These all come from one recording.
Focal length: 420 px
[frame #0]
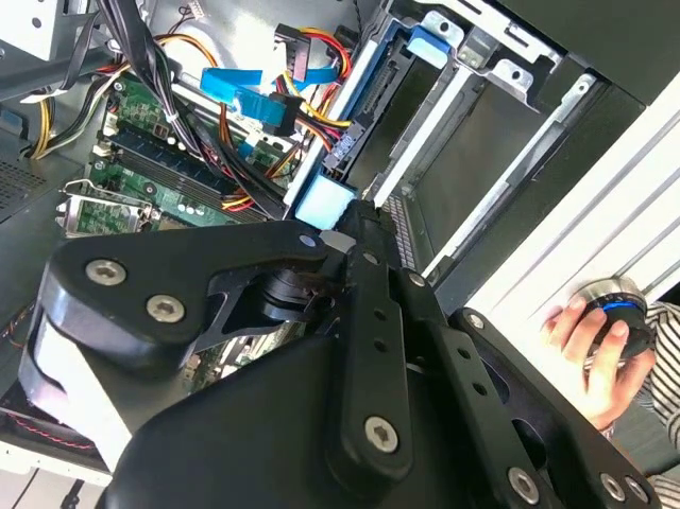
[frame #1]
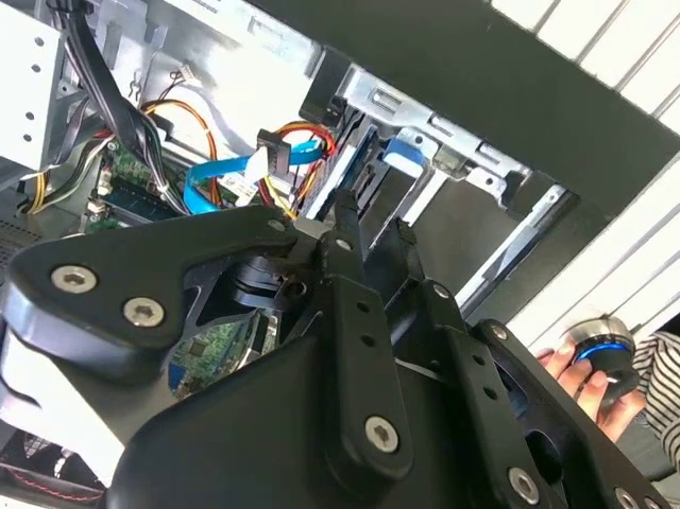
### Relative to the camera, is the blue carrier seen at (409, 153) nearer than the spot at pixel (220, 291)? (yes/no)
No

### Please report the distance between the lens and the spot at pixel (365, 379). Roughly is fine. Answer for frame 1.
About 72 millimetres.

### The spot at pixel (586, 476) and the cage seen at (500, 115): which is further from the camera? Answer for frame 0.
The cage seen at (500, 115) is the more distant one.

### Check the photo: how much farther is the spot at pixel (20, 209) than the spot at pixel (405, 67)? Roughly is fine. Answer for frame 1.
by 200 millimetres

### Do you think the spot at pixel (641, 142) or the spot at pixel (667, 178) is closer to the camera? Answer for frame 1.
The spot at pixel (641, 142), by the look of it.

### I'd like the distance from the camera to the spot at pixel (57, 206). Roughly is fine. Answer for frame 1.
Its depth is about 363 millimetres.

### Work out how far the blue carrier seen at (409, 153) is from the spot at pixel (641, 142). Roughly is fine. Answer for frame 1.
Estimated: 83 millimetres.

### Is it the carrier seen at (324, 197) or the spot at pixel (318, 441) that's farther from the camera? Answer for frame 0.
The more distant is the carrier seen at (324, 197).

